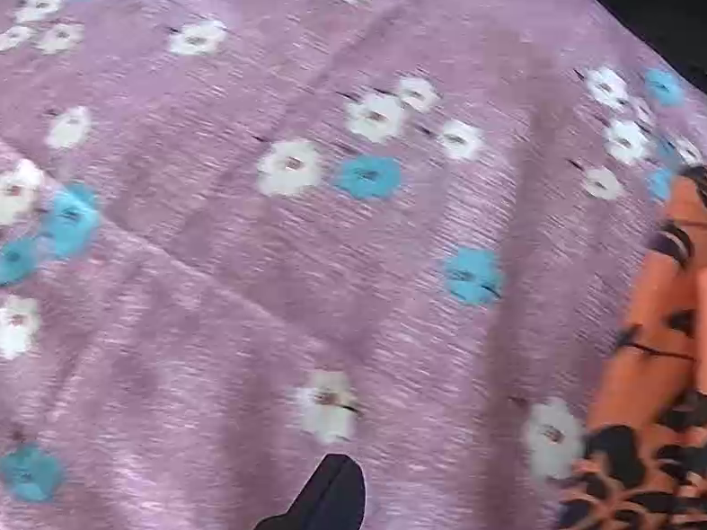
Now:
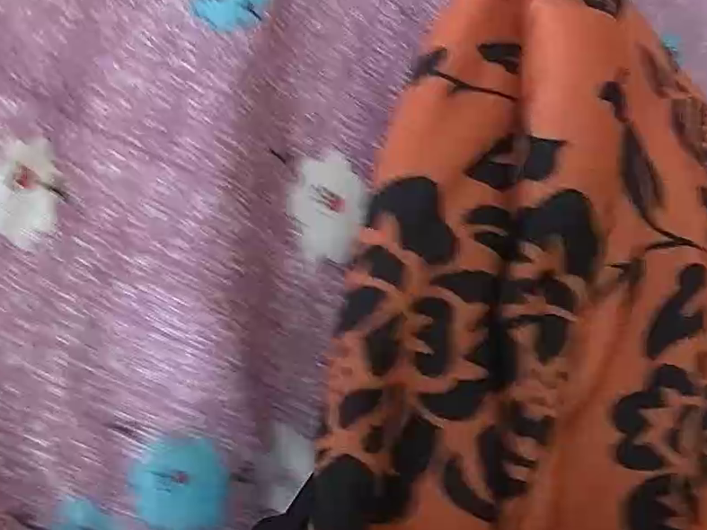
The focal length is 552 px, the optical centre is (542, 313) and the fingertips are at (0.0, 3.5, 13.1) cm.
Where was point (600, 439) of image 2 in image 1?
out of view
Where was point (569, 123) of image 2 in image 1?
out of view
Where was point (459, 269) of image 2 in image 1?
[647, 490]
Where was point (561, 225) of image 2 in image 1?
out of view
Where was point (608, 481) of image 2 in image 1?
out of view
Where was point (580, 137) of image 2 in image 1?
out of view
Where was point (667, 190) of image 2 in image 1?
out of view
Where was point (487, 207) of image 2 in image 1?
[669, 446]
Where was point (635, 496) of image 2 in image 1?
out of view
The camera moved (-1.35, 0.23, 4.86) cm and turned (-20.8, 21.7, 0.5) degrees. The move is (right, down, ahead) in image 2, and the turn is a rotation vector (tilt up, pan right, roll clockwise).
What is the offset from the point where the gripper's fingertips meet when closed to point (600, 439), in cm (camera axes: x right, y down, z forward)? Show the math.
In image 1: out of view, so can't triangulate
Depth ≈ 11.8 cm
Right of the camera = (x − centre x) × depth / focal length = (600 − 542) × 11.8 / 552 = 1.2 cm
Down from the camera = (y − centre y) × depth / focal length = (439 − 313) × 11.8 / 552 = 2.7 cm
From the fingertips = (right, down, depth) − fingertips = (1.2, 2.7, 11.8) − (0.0, 3.5, 13.1) = (1.2, -0.8, -1.3) cm
Is that point where the fingertips would close? maybe
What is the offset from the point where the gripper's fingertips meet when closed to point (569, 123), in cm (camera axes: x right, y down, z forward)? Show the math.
In image 1: out of view, so can't triangulate
Depth ≈ 12.3 cm
Right of the camera ≈ 0.6 cm
Down from the camera ≈ -4.4 cm
From the fingertips = (right, down, depth) − fingertips = (0.6, -4.4, 12.3) − (0.0, 3.5, 13.1) = (0.6, -7.9, -0.8) cm
Is that point where the fingertips would close? no
